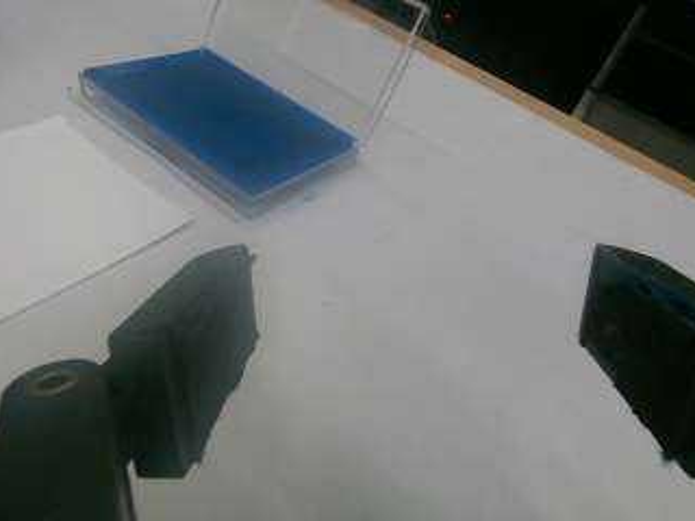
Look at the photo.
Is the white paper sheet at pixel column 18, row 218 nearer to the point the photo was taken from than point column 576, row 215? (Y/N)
Y.
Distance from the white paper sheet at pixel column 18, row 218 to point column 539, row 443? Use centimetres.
~23.0 centimetres.
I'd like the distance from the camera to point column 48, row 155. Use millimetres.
~236 millimetres.
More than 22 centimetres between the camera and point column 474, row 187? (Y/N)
Y.
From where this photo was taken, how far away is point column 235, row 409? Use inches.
~6.4 inches.
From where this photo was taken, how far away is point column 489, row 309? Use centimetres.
~22.5 centimetres.
